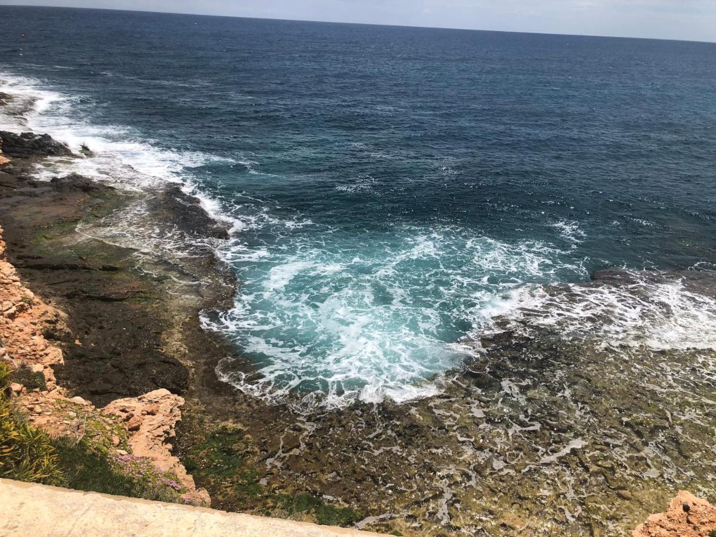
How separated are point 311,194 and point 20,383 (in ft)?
95.4

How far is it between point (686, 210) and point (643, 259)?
12503 mm

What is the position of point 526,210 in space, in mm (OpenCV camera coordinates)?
(15620, -5336, 39688)

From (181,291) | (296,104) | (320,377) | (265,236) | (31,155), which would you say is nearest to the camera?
(320,377)

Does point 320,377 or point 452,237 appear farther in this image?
point 452,237

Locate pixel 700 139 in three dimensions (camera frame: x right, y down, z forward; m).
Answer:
(48.09, -18.15, 60.19)

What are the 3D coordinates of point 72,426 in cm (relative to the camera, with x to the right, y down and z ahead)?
(-917, 507, 1376)

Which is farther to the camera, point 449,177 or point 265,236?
point 449,177

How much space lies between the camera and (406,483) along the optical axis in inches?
633

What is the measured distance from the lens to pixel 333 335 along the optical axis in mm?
23938

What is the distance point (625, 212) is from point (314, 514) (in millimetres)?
38334

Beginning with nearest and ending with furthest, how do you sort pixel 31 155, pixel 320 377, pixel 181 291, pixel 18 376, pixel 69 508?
pixel 69 508, pixel 18 376, pixel 320 377, pixel 181 291, pixel 31 155

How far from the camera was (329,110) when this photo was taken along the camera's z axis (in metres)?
69.6

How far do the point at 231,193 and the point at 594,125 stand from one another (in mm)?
56941

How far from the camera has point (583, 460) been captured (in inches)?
679

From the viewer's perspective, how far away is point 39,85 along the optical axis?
235ft

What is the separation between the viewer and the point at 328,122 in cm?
6288

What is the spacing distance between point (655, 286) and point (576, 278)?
499 cm

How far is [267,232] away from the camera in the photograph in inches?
1334

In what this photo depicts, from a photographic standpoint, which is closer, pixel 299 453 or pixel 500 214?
pixel 299 453

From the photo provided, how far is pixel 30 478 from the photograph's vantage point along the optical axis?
996 cm

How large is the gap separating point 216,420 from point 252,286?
1082 centimetres

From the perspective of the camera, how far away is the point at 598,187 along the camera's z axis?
145 ft
